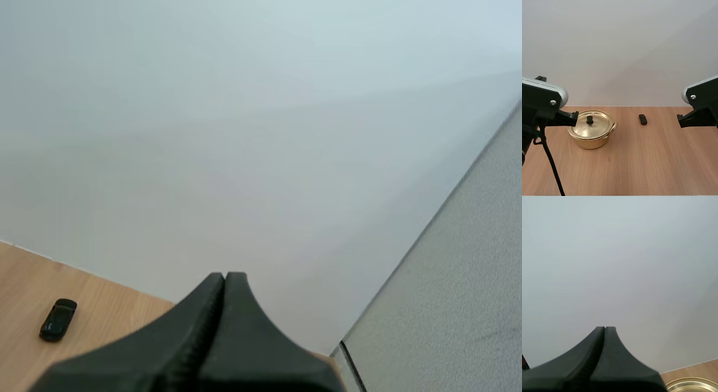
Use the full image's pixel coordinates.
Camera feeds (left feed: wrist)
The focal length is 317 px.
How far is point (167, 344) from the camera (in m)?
0.061
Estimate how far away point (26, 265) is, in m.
0.465
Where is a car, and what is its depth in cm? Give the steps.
Pixel: (57, 319)
Edge pixels: (47, 341), (68, 298)
Span in the image = sqrt((68 - 47)^2 + (341 - 298)^2) = 48 px
True span: about 6.0 cm
Distance from the camera = focal length * true span / span in the image = 317 * 6.0 / 48 = 39.6 cm
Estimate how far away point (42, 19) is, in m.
0.383
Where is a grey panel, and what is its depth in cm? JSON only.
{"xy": [456, 310], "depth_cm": 45.9}
